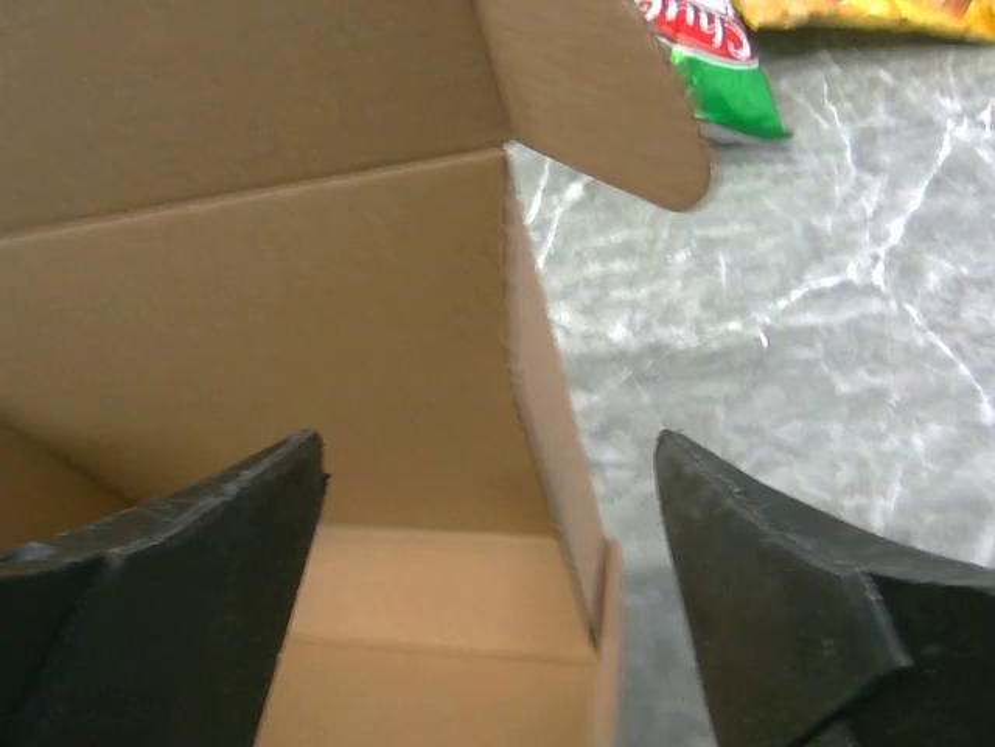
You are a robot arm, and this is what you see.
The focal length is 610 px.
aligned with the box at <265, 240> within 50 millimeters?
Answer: No.
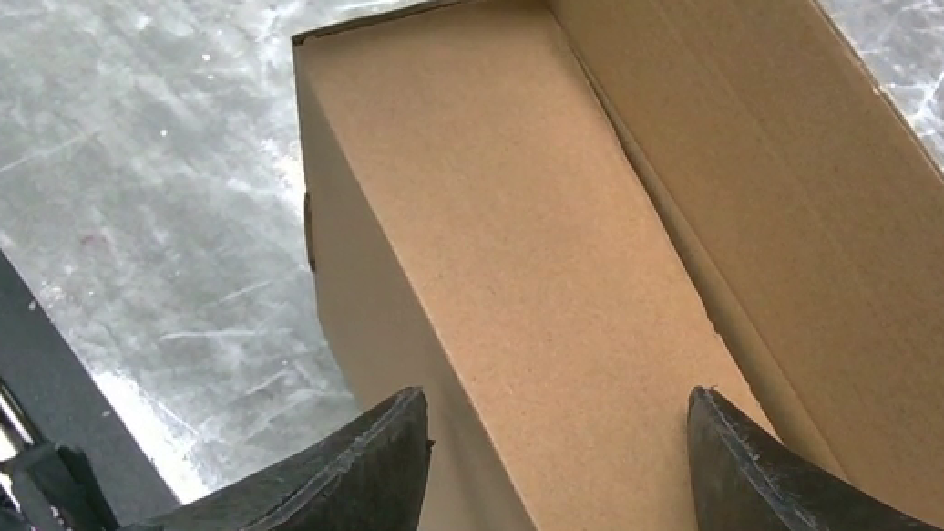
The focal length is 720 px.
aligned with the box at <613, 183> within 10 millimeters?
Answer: No.
